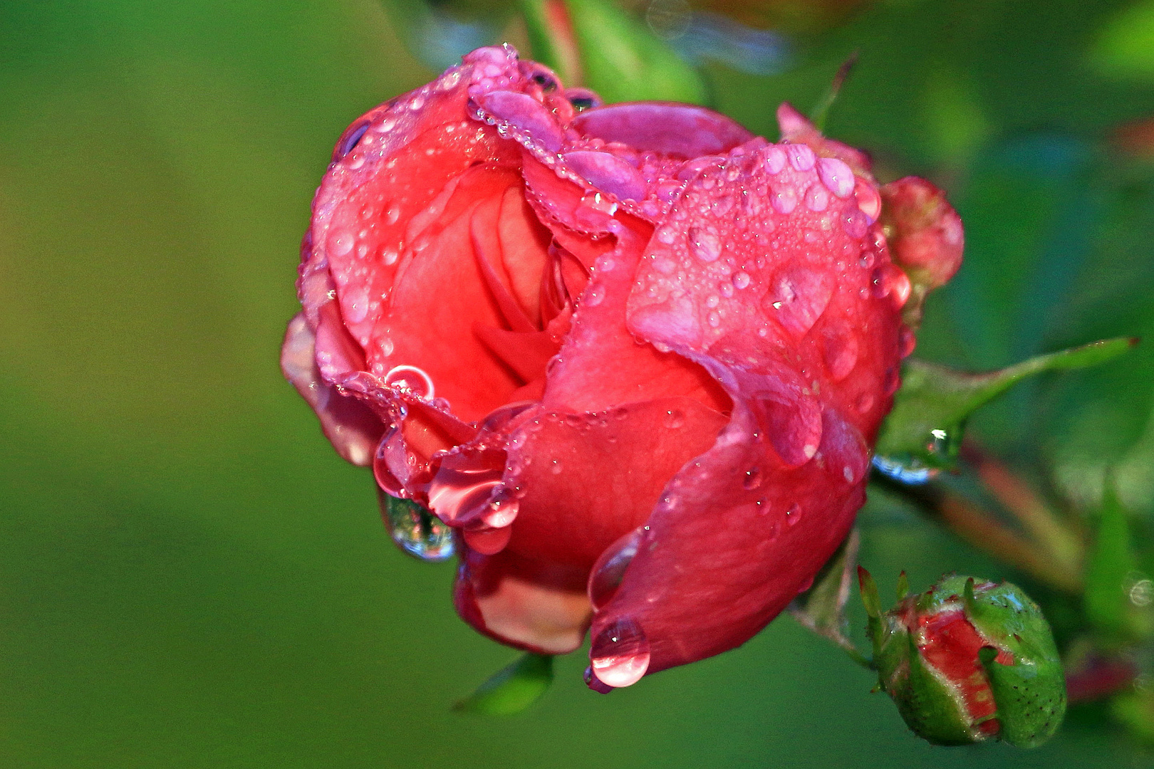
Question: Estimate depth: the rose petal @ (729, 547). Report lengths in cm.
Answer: Around 8.4 centimetres.

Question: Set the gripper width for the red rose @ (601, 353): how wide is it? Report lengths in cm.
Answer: Somewhere near 4.4 centimetres.

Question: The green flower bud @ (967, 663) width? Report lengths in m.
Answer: Maybe 0.012 metres.

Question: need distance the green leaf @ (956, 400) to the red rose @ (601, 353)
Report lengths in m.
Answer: It's about 0.036 metres.

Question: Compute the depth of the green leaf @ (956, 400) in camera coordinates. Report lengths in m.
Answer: Looks like 0.104 metres.

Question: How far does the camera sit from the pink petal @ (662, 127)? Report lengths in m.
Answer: About 0.095 metres from the camera.

